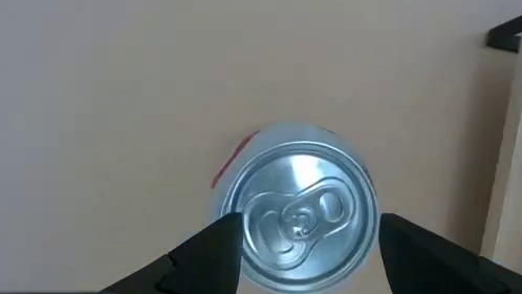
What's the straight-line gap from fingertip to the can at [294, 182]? 16 millimeters
